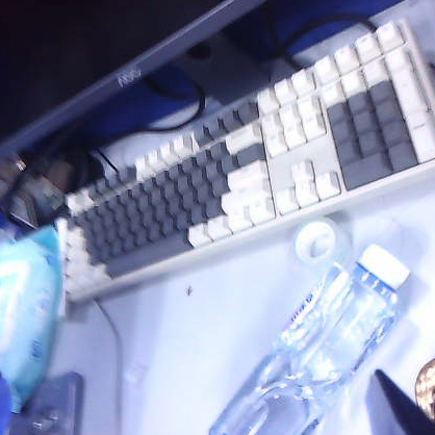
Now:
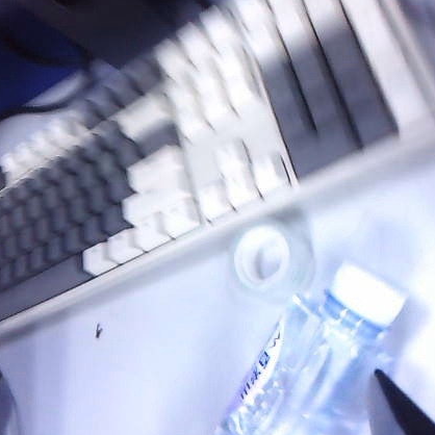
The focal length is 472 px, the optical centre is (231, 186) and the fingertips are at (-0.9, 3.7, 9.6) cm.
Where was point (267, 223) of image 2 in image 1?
[322, 220]
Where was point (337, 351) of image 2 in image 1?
[359, 298]
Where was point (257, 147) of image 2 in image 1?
[320, 166]
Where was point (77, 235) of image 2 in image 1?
[185, 218]
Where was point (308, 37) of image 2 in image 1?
[363, 93]
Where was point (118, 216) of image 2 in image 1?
[216, 206]
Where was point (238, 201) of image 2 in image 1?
[304, 202]
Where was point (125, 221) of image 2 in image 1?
[221, 210]
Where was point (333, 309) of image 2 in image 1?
[360, 273]
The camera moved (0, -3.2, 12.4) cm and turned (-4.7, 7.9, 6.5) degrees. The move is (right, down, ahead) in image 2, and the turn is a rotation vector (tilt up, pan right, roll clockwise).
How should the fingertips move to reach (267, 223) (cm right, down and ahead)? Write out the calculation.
Same point in image 1: (322, 220)
Lens distortion: small
Without the rotation = (322, 220) rotated by (4.7, -7.9, -6.5) degrees = (257, 174)
Disparity in y = 174 - 223 = -49 px
Pixels from centre = 174 - 186 = -12 px
Depth = (focal length * move down - pixels from centre * move ahead) / disparity = (472 * (-3.2) - (-12) * 12.4) / (-49) = (-1510.4 - (-148.8)) / (-49) = -1361.6 / (-49) = 27.8 cm
Right of the camera = (x - centre x) * depth / focal length = (267 - 231) * 27.8 / 472 = 2.1 cm
Down from the camera = (y - centre y) * depth / focal length = (223 - 186) * 27.8 / 472 = 2.2 cm
From the fingertips = (right, down, depth) - fingertips = (2.1, 2.2, 27.8) - (-0.9, 3.7, 9.6) = (3.0, -1.5, 18.2) cm
Would the fingertips close on that exact spot? no
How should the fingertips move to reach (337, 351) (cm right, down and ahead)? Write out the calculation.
Same point in image 1: (359, 298)
Lens distortion: small
Without the rotation = (359, 298) rotated by (4.7, -7.9, -6.5) degrees = (299, 244)
Disparity in y = 244 - 351 = -107 px
Pixels from centre = 244 - 186 = 58 px
Depth = (focal length * move down - pixels from centre * move ahead) / disparity = (472 * (-3.2) - 58 * 12.4) / (-107) = (-1510.4 - 719.2) / (-107) = -2229.6 / (-107) = 20.8 cm
Right of the camera = (x - centre x) * depth / focal length = (337 - 231) * 20.8 / 472 = 4.7 cm
Down from the camera = (y - centre y) * depth / focal length = (351 - 186) * 20.8 / 472 = 7.3 cm
From the fingertips = (right, down, depth) - fingertips = (4.7, 7.3, 20.8) - (-0.9, 3.7, 9.6) = (5.6, 3.6, 11.2) cm
Would the fingertips close on that exact spot? no
